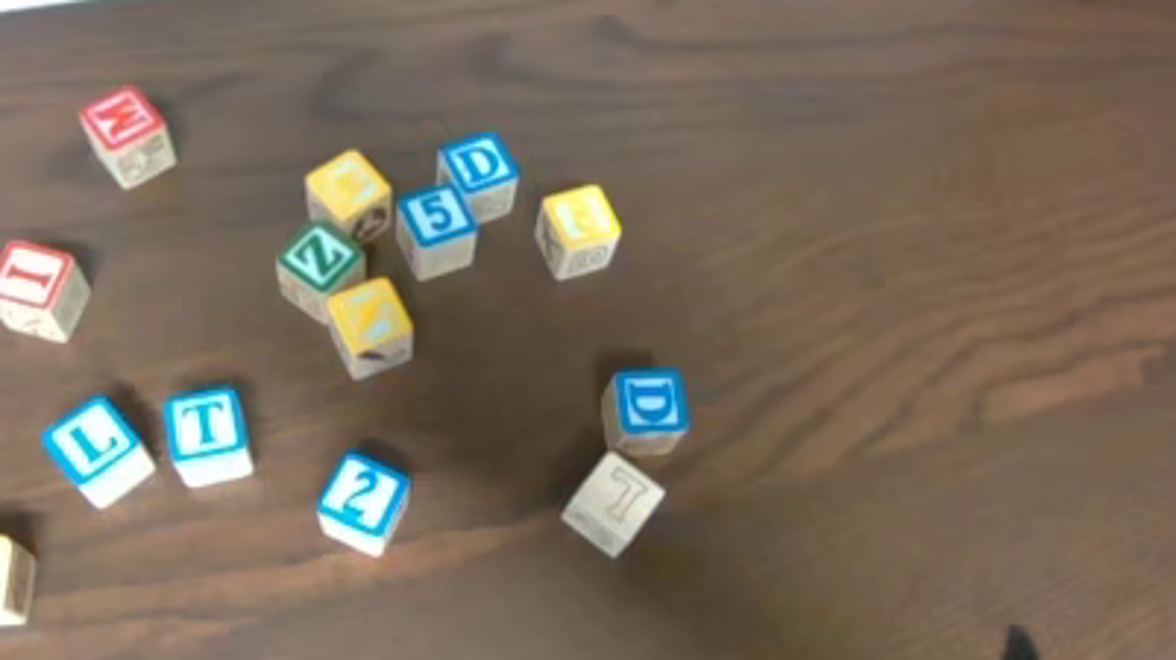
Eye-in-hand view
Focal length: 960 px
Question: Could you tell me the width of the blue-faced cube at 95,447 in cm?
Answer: 3.0

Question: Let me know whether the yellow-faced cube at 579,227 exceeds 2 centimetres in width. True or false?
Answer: True.

